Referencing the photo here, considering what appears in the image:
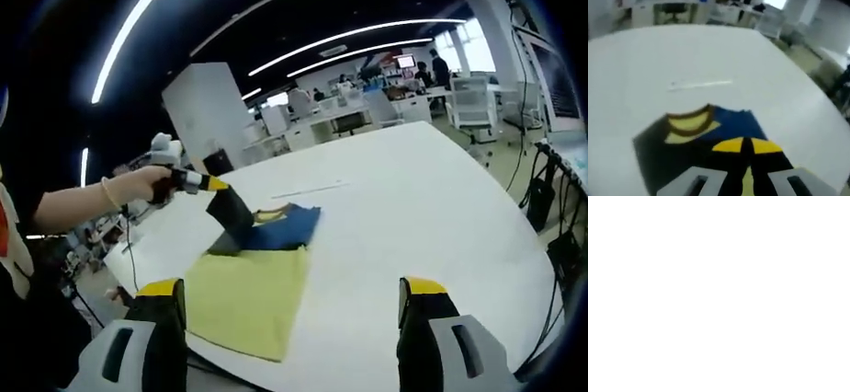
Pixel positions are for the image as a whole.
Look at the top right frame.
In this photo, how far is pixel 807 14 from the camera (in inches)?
99.73

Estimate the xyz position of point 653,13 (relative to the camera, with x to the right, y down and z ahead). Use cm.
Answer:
(-125.6, -139.7, 162.1)

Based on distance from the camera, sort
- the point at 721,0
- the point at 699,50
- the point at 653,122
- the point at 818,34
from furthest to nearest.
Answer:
the point at 818,34 > the point at 721,0 > the point at 699,50 > the point at 653,122

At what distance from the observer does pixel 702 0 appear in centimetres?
164.2

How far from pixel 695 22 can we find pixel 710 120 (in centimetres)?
209.1

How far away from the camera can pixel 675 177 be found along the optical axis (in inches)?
8.57

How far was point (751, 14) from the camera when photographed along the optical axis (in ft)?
7.265

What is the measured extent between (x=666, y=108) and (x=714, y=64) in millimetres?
270

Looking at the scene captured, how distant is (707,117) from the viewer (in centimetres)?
33.2

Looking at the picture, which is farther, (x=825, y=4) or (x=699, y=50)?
(x=825, y=4)

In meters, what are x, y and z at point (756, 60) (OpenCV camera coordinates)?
(0.189, -0.192, 0.591)

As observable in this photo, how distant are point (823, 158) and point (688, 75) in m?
0.554

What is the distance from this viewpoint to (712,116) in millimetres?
336

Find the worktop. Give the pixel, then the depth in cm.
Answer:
(671,60), 46.8 cm

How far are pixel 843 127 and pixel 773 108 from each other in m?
0.423

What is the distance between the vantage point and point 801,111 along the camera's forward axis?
40.4 centimetres

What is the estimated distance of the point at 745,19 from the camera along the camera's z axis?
105.37 inches

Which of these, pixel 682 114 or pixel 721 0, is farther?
pixel 721 0

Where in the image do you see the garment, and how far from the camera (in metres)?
(712,134), 0.304 metres
